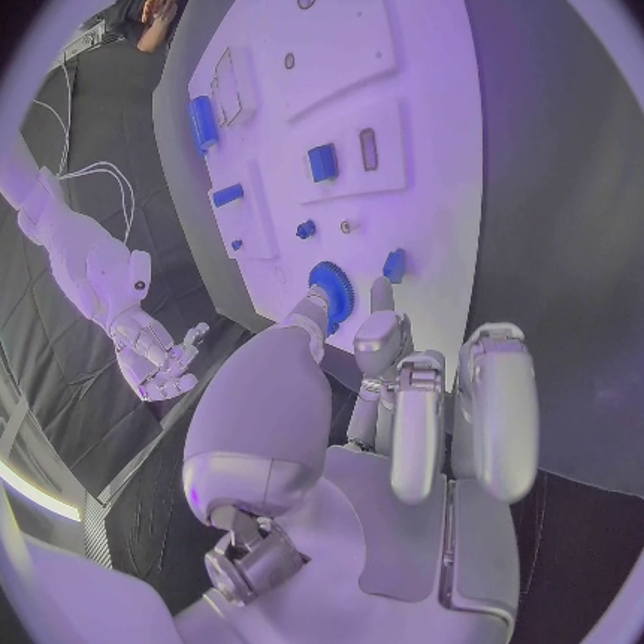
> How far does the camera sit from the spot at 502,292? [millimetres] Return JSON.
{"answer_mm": 116}
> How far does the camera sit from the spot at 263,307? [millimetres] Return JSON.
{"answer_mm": 404}
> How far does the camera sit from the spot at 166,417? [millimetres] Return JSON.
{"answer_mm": 1079}
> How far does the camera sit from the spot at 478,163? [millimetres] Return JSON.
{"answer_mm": 88}
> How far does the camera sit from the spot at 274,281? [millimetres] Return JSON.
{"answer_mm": 325}
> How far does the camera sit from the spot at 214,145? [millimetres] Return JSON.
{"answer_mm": 252}
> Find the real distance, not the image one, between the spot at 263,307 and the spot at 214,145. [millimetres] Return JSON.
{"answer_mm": 252}
